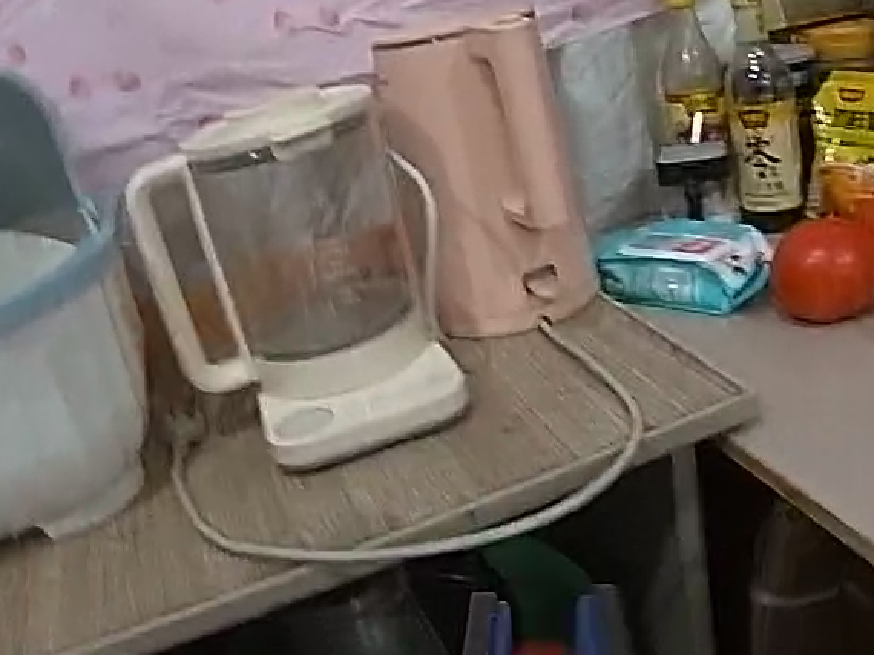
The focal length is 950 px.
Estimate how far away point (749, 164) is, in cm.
89.2
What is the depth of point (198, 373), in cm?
64.7
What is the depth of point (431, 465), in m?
0.598
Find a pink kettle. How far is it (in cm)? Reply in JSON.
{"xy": [463, 95], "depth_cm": 66.0}
